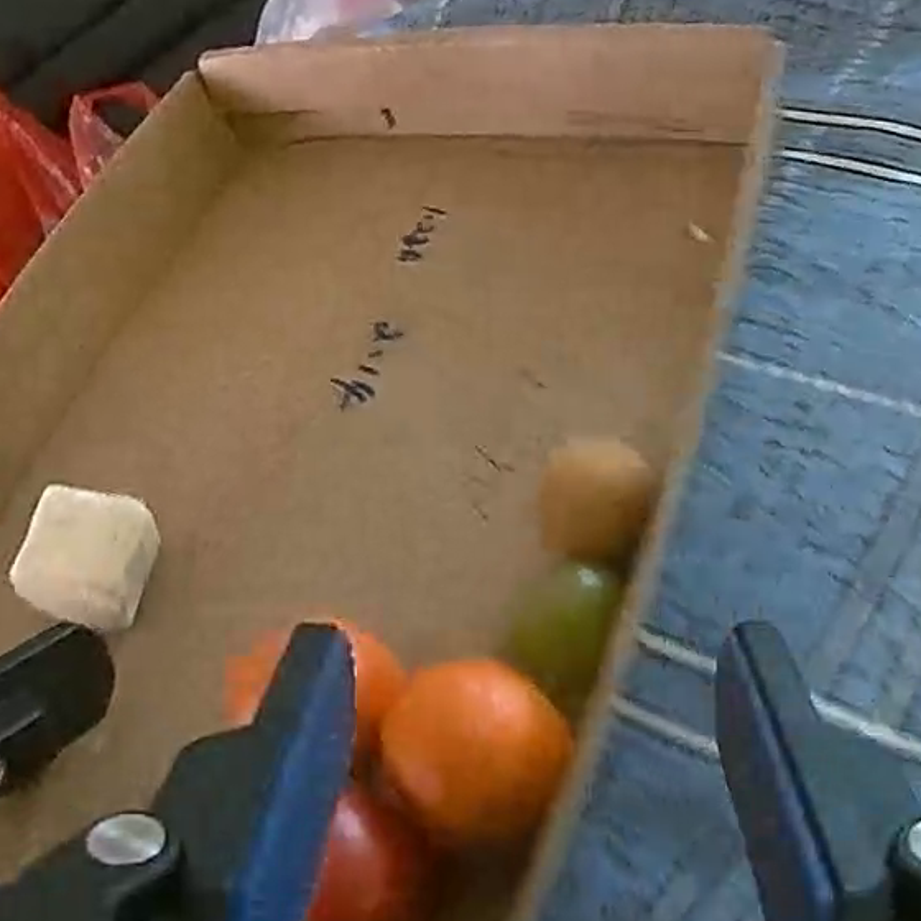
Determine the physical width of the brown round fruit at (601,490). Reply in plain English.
I'd estimate 2.2 cm.
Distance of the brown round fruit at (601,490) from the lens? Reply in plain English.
18.9 cm.
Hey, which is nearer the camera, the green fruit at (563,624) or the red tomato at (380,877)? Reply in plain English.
the red tomato
